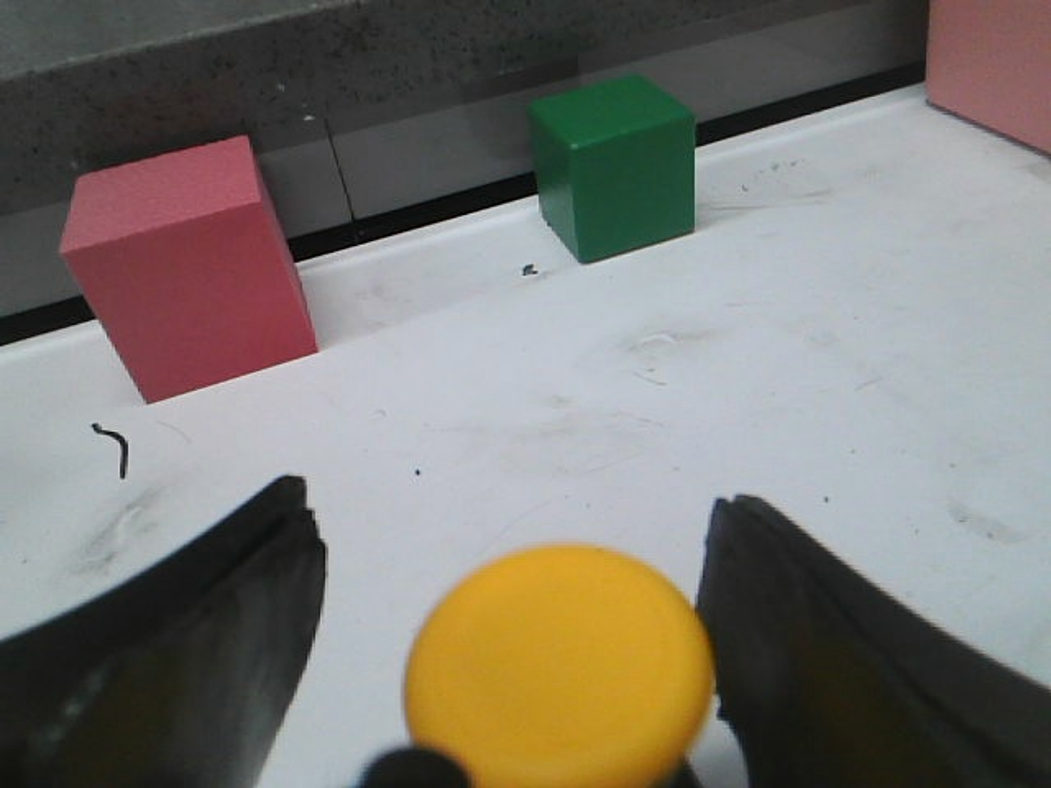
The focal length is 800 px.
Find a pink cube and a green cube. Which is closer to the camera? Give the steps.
Pink cube: pixel (173, 247), depth ≈ 24.5 cm
Green cube: pixel (611, 140), depth ≈ 28.1 cm
Compare the depths: 24.5 < 28.1
Closer: pink cube
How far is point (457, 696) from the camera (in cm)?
9.3
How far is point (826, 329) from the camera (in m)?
0.26
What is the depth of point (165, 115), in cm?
29.0
